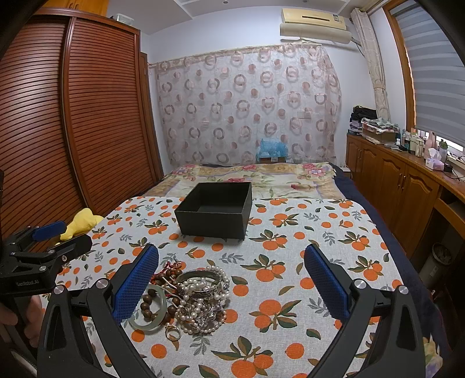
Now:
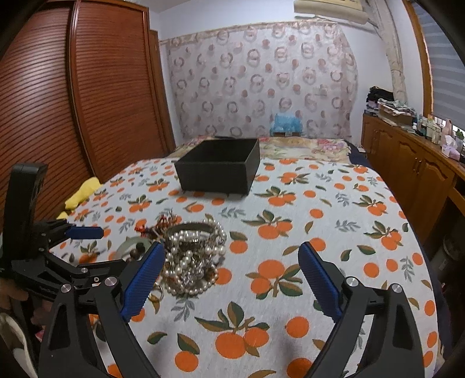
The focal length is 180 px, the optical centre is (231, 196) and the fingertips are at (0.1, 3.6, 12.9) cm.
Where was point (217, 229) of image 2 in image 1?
[220, 275]
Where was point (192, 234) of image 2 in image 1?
[200, 281]
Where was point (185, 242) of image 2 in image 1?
[197, 292]
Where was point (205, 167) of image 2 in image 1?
[205, 215]
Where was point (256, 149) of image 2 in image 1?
[249, 194]
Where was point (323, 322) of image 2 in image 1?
[316, 345]
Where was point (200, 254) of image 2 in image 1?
[209, 300]
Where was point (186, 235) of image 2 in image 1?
[196, 284]
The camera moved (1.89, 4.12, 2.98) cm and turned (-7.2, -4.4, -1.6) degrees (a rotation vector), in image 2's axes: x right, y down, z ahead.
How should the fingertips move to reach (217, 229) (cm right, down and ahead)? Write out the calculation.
Match in image 1: (220, 275)
Lens distortion: too large to triangulate
Depth ≈ 22.1 cm
Right of the camera = (x - centre x) × depth / focal length = (217 - 231) × 22.1 / 180 = -1.7 cm
Down from the camera = (y - centre y) × depth / focal length = (229 - 196) × 22.1 / 180 = 4.1 cm
Offset = (right, down, depth) - fingertips = (-1.7, 4.1, 22.1) - (0.1, 3.6, 12.9) = (-1.8, 0.5, 9.2) cm
If I closed now, would that point be between the fingertips? no
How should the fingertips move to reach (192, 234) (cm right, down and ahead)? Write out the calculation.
Match in image 1: (200, 281)
Lens distortion: too large to triangulate
Depth ≈ 19.9 cm
Right of the camera = (x - centre x) × depth / focal length = (192 - 231) × 19.9 / 180 = -4.3 cm
Down from the camera = (y - centre y) × depth / focal length = (234 - 196) × 19.9 / 180 = 4.2 cm
Offset = (right, down, depth) - fingertips = (-4.3, 4.2, 19.9) - (0.1, 3.6, 12.9) = (-4.4, 0.6, 7.0) cm
If I closed now, would that point be between the fingertips? no
